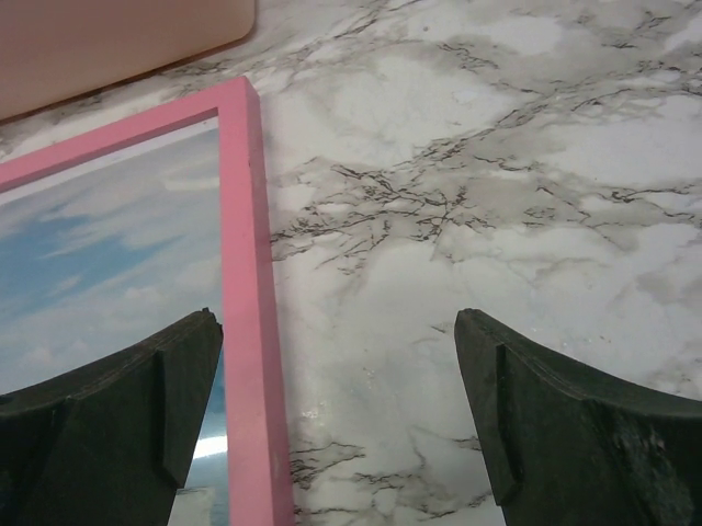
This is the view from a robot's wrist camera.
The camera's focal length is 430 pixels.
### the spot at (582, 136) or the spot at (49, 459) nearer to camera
spot at (49, 459)

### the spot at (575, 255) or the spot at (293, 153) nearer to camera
spot at (575, 255)

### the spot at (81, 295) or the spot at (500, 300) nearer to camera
spot at (500, 300)

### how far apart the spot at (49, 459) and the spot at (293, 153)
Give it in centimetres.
22.1

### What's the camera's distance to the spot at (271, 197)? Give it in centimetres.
25.6

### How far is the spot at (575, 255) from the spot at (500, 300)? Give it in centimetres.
4.0

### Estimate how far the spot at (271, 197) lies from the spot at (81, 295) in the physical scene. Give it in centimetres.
12.8

